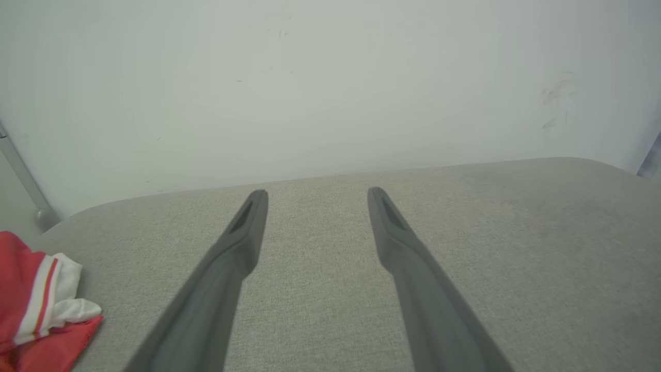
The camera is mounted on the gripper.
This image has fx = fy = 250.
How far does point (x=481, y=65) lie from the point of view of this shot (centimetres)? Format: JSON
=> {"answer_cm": 62.2}
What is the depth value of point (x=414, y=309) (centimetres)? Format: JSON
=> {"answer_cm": 6.1}
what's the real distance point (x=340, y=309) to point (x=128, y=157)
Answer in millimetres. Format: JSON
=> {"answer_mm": 657}
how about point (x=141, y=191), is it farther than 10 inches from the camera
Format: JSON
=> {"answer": true}
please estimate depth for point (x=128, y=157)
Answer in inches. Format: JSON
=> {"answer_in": 24.0}
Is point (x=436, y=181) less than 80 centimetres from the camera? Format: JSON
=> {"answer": true}
